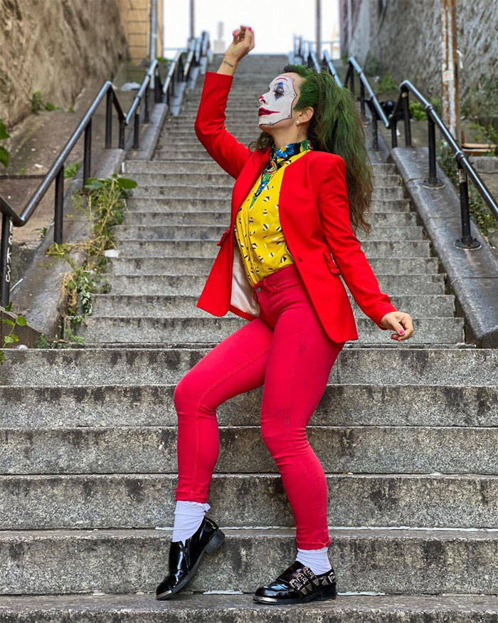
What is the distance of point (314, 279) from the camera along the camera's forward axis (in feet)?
7.38

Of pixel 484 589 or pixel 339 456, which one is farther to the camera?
pixel 339 456

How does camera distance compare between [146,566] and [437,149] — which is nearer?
[146,566]

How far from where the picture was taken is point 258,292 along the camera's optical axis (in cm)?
239

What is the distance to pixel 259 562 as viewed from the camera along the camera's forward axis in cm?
236

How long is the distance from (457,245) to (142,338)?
7.02 ft

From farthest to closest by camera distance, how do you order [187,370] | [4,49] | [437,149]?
[4,49] > [437,149] > [187,370]

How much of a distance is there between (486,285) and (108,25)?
11.2 m

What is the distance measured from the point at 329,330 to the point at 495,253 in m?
2.90

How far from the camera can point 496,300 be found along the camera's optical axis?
13.3 feet

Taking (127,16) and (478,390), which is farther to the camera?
(127,16)

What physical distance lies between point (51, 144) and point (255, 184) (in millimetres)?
5696

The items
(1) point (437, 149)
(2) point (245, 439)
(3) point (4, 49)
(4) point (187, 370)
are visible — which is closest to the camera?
(2) point (245, 439)

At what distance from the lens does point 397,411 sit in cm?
304

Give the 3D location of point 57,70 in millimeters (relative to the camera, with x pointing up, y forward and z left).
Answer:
(3306, 9844, 2618)

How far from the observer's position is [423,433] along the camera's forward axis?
2818 millimetres

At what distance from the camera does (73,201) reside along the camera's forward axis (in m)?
5.48

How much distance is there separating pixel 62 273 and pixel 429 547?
2.86 meters

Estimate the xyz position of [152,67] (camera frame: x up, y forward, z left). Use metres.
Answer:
(3.02, 8.89, 1.19)

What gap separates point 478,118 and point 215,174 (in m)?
3.17

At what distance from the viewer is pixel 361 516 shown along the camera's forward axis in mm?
2564

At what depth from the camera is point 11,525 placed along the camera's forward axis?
2561 mm

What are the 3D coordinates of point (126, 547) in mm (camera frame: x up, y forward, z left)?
(-776, 2367, 402)
